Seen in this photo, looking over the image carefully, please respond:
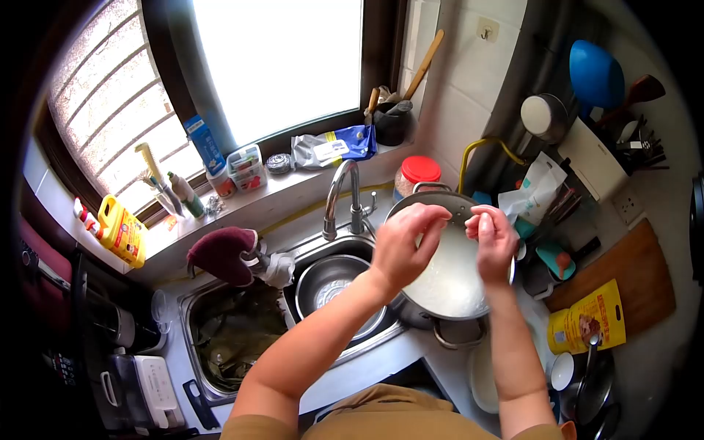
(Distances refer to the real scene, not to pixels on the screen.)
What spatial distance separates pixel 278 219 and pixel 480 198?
24.70 inches

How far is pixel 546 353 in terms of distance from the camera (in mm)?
461

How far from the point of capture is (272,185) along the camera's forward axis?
0.601 meters

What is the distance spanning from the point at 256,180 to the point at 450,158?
586mm

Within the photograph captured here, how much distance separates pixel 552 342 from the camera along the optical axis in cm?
48.1

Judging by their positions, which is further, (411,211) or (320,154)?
(320,154)

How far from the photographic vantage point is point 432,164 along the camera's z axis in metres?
0.613

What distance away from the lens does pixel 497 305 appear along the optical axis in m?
0.267

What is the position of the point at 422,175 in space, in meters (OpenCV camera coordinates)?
(0.160, -0.147, 0.595)

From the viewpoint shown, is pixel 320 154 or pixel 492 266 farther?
pixel 320 154

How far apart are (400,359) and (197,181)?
2.564ft

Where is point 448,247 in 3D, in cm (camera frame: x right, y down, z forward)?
(22.5, 5.0, 57.8)

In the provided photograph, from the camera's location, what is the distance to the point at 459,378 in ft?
1.509

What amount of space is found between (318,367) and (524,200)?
59.4cm

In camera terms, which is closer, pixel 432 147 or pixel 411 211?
pixel 411 211

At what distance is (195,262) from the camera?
0.361 m

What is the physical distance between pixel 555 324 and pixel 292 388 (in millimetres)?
814

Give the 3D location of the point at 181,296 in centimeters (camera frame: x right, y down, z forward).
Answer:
(-60.5, 22.3, 53.8)

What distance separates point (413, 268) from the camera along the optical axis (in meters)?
0.252

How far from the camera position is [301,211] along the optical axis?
0.669 m

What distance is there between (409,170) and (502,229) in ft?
1.276
